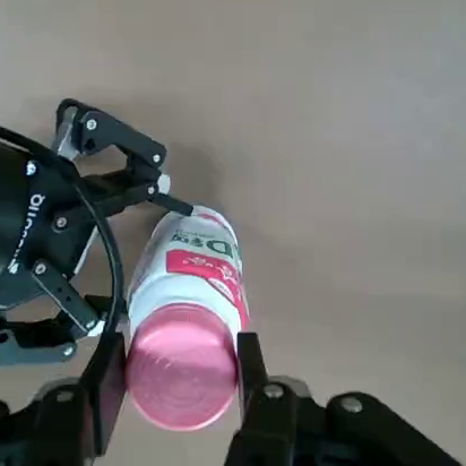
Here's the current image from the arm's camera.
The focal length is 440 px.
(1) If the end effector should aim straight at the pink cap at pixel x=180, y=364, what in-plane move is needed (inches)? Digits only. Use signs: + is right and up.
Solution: [0.0, -0.1]
